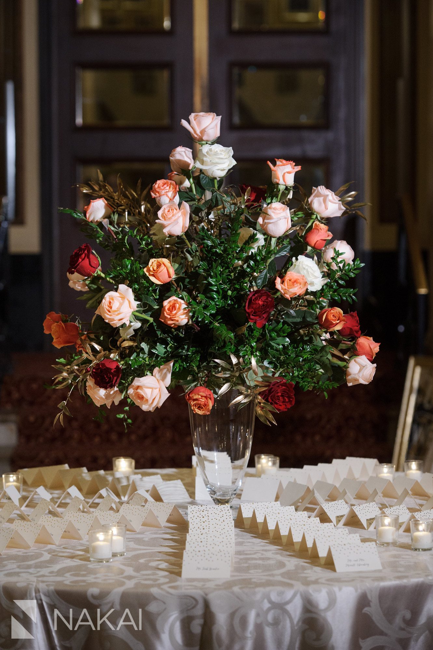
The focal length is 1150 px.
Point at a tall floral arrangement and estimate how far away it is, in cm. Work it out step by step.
Position in the image: (212, 290)
Edges: (48, 313), (358, 271)
Span in the image = √((358 − 48)² + (313 − 271)²) = 313 px
Physical span ≈ 65.6 cm
Distance from the camera = focal length × physical span / span in the image = 1150 × 65.6 / 313 = 241.0 cm
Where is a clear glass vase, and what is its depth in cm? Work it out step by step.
Position in the image: (223, 445)
Edges: (219, 503), (228, 390)
Span in the image = √((228 − 219)² + (503 − 390)²) = 113 px
Physical span ≈ 24.4 cm
Distance from the camera = focal length × physical span / span in the image = 1150 × 24.4 / 113 = 248.3 cm
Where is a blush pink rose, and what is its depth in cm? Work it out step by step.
Position in the image: (117, 306)
Edges: (106, 321), (130, 288)
Span in the image = √((130 − 106)² + (321 − 288)²) = 41 px
Physical span ≈ 8.1 cm
Distance from the camera = focal length × physical span / span in the image = 1150 × 8.1 / 41 = 227.2 cm
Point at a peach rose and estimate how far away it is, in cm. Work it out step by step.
Position in the image: (151, 388)
Edges: (136, 405), (172, 361)
Span in the image = √((172 − 136)² + (405 − 361)²) = 57 px
Physical span ≈ 11.3 cm
Distance from the camera = focal length × physical span / span in the image = 1150 × 11.3 / 57 = 228.0 cm
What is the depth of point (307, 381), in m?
2.45
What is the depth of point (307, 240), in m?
2.45
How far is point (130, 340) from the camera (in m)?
2.41
